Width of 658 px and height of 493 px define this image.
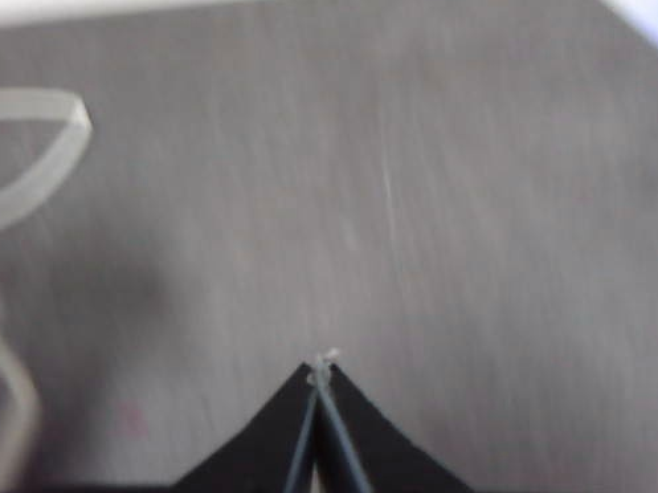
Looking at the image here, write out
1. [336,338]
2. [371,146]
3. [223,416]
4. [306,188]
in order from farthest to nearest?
[371,146] > [306,188] > [336,338] > [223,416]

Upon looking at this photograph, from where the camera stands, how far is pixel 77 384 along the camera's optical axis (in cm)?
31.5

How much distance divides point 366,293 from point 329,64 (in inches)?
10.51

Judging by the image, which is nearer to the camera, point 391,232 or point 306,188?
point 391,232

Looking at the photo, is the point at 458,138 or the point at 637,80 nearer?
the point at 458,138

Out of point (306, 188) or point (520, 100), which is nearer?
point (306, 188)

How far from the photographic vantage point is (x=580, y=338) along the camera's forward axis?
1.073 feet

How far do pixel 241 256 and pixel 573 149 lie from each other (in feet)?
0.838

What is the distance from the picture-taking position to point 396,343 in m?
0.328

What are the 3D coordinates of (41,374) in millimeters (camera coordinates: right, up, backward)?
(-154, -69, -321)

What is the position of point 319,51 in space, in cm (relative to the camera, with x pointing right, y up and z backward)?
(-0.9, 18.0, -55.5)

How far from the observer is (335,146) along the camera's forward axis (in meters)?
0.455

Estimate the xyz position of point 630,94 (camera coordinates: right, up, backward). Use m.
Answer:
(0.243, 0.122, -0.487)

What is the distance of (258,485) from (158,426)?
0.240 meters

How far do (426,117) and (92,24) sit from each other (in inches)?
14.44

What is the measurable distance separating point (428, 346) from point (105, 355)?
0.178m

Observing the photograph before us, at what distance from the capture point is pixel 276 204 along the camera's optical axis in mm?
411

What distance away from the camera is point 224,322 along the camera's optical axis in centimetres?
34.2

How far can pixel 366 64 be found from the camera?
1.759 feet

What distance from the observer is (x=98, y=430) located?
0.974 ft

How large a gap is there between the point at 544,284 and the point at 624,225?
7.8 cm

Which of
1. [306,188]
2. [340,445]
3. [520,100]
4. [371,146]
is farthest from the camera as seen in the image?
[520,100]

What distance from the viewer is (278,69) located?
0.535 metres
